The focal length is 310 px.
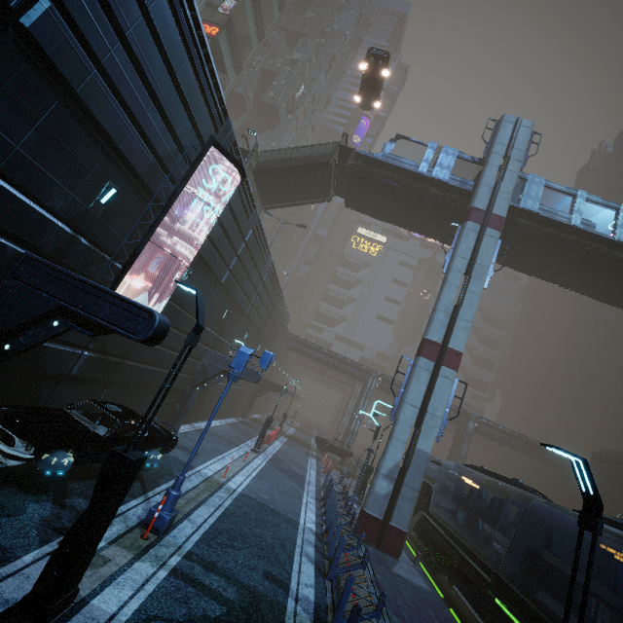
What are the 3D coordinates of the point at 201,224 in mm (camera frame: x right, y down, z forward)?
(-4600, -3627, 12969)

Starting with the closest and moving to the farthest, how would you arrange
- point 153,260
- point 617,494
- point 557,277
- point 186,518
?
point 186,518 → point 153,260 → point 557,277 → point 617,494

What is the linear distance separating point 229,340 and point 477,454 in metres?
59.6

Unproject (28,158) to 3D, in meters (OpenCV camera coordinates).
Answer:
(-5.90, -3.20, 6.50)

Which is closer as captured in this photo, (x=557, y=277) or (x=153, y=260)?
(x=153, y=260)

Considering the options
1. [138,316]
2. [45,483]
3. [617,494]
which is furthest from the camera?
[617,494]

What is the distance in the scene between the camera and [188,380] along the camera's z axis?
17.8 metres

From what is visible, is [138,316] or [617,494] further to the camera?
[617,494]

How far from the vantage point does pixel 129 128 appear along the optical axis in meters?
8.16

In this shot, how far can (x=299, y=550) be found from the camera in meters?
10.7

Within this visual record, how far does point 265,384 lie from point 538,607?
28.9 m

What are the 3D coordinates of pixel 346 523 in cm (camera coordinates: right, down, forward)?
(147, 898, 1321)

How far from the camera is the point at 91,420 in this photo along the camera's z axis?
966cm

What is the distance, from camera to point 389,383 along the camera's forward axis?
4222cm

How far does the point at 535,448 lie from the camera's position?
131 ft

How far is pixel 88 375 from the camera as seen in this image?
10.3 m

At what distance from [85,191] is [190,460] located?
300 inches

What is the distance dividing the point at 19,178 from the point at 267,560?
1150 centimetres

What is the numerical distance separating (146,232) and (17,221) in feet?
10.9

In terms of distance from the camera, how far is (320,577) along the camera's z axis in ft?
31.5

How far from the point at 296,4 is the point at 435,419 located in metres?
75.7

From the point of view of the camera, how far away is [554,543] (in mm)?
9305
